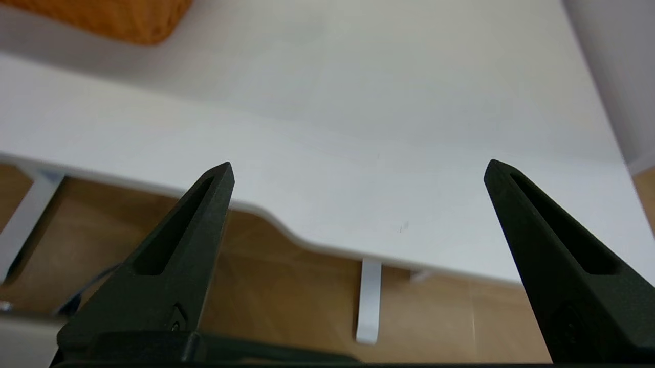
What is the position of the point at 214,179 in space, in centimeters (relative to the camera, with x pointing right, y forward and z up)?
(-3.8, 11.2, 0.2)

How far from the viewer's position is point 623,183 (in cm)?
37.9

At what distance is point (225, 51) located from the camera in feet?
1.159

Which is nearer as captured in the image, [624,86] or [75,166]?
[75,166]

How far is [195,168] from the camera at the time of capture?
272mm

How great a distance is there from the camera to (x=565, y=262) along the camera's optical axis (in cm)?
8.0

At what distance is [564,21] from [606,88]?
181 mm

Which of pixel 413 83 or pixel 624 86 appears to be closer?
pixel 413 83

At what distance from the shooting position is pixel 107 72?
1.000 ft

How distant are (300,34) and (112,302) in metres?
0.388

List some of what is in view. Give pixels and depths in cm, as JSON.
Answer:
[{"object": "orange basket", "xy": [118, 18], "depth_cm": 29.0}]

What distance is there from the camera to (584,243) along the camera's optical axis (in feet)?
0.281

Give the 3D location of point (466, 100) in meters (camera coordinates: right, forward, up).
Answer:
(0.167, 0.399, 0.104)

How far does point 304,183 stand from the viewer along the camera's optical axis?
0.942 ft

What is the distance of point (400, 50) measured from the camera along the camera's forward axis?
42.3cm

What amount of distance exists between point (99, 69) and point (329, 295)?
0.906 meters

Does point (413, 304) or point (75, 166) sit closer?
point (75, 166)

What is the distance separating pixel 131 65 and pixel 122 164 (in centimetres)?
11.7
